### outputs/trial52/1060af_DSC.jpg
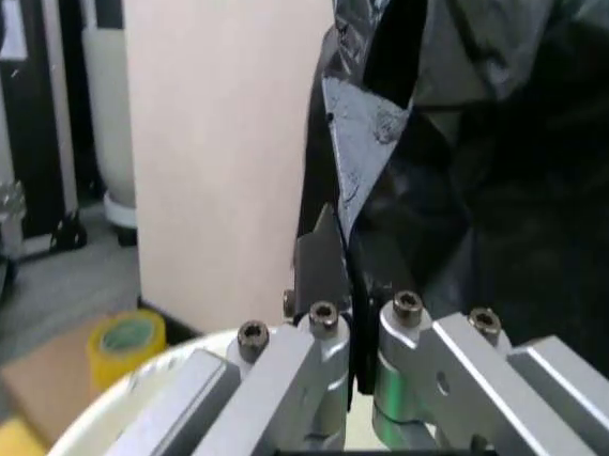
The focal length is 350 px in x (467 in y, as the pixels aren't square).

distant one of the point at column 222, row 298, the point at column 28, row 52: the point at column 28, row 52
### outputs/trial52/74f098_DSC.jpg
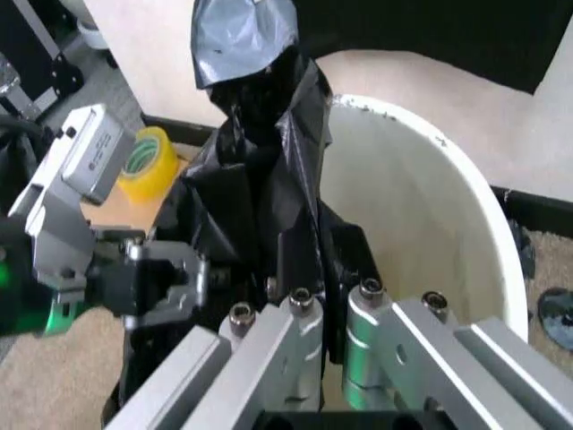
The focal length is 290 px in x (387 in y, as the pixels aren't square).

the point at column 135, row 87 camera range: 67.9 cm
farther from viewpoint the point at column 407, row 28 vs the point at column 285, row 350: the point at column 407, row 28
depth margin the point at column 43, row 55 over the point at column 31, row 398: 38.2 cm
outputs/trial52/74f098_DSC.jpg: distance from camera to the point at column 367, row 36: 33.5 cm
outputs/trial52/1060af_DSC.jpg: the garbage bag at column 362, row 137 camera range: 13.0 cm
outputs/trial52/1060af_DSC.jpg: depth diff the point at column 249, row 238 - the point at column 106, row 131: -45.6 cm
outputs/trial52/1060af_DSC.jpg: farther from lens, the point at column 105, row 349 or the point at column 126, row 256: the point at column 126, row 256
